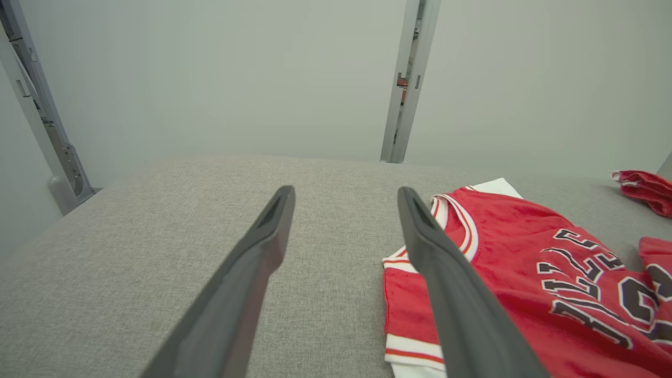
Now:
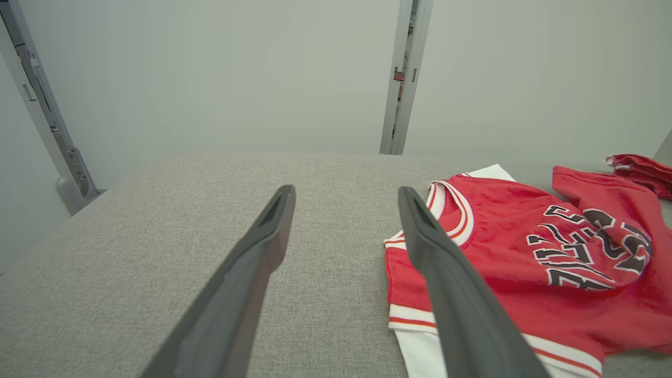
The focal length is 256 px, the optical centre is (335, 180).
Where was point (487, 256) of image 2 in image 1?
[491, 281]
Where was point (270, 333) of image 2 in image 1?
[257, 362]
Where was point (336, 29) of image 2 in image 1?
[340, 32]
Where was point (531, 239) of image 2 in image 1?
[541, 267]
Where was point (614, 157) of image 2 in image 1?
[621, 173]
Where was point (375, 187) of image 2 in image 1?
[375, 199]
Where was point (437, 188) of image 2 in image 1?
[439, 202]
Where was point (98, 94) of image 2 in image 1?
[95, 91]
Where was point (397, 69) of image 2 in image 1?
[400, 75]
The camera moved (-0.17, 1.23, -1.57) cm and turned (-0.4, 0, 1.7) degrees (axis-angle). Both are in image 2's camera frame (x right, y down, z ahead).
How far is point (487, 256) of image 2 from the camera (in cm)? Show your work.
In image 1: (491, 281)
Lens distortion: small
Without the rotation = (491, 281) rotated by (0.4, 0, -1.7) degrees = (493, 274)
Shift in y = 274 − 256 = 18 px
Pixels from centre = 274 − 180 = 94 px
Depth = (focal length × move down − pixels from centre × move ahead) ÷ shift = (256 × 1.23 − 94 × (-1.57)) ÷ 18 = (314.88 − (-147.58)) ÷ 18 = 462.46 ÷ 18 = 25.7 cm
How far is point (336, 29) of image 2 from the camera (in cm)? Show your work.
In image 1: (340, 32)
Lens distortion: small
Without the rotation = (340, 32) rotated by (0.4, 0, -1.7) degrees = (336, 30)
Shift in y = 30 − 29 = 1 px, too small to triangulate
Depth by eye ≈ 64.8 cm
